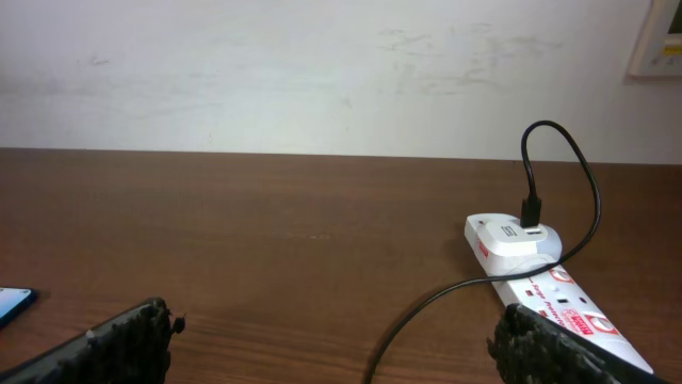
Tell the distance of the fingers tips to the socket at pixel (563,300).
27.6 cm

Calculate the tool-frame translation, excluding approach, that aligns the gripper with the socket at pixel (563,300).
18.8 cm to the right and 13.2 cm down

